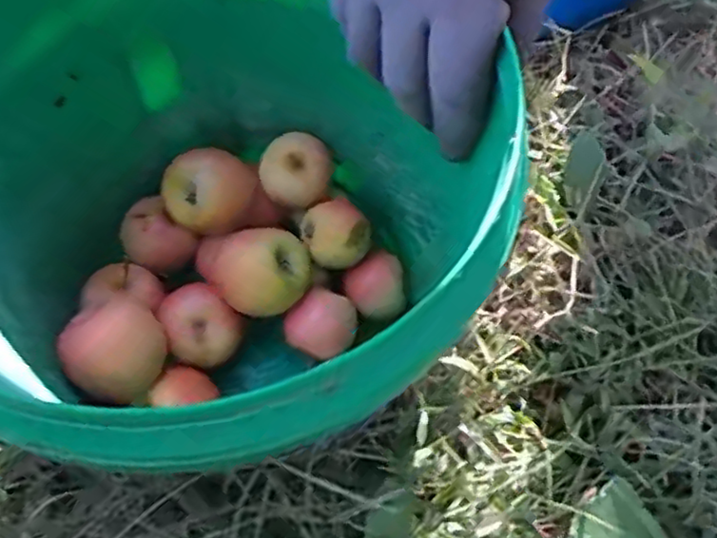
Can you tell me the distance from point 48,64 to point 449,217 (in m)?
0.229

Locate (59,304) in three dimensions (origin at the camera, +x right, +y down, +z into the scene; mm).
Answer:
(-188, 22, 416)

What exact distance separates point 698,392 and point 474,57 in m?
0.297

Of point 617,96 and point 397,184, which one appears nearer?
point 397,184

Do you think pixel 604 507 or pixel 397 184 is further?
pixel 397 184

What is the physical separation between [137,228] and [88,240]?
0.103 ft

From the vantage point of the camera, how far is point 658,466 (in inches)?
15.66

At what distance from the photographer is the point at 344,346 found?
435 mm

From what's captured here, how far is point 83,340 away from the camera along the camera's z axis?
373 millimetres

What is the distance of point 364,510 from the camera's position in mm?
325

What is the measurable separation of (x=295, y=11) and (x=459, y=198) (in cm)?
14.0

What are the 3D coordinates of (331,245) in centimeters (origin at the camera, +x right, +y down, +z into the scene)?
(-1.8, -1.5, 42.9)

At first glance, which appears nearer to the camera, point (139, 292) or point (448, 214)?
point (448, 214)

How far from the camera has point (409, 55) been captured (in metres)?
0.277

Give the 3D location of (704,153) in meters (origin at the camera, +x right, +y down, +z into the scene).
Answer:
(0.265, -0.089, 0.508)

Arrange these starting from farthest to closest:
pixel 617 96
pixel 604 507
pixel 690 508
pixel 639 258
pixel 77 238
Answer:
pixel 617 96 → pixel 639 258 → pixel 77 238 → pixel 690 508 → pixel 604 507

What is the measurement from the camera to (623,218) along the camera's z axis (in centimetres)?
50.0

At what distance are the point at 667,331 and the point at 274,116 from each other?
11.68 inches

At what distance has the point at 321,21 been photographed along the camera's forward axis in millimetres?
371

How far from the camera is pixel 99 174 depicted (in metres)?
0.428

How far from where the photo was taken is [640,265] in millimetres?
472

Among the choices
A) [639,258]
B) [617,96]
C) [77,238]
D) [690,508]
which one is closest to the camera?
[690,508]

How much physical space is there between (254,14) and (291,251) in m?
0.142
